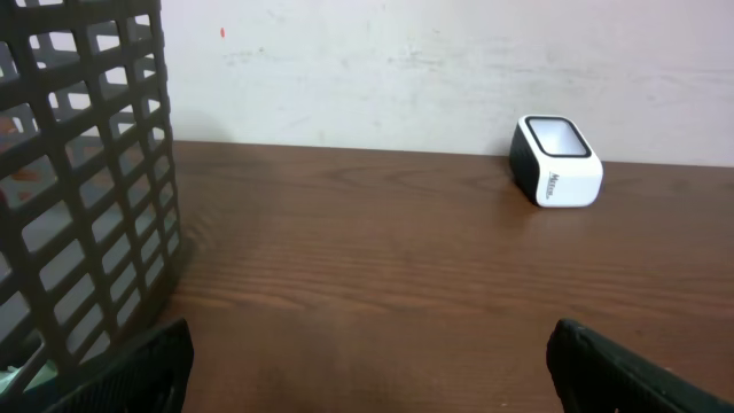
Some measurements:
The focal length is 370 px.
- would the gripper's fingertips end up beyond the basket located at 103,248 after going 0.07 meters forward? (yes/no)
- No
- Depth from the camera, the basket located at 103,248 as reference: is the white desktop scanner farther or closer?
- Farther
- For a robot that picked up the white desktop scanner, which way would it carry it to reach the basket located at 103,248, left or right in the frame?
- Left
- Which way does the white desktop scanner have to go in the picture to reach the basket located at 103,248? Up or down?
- Down
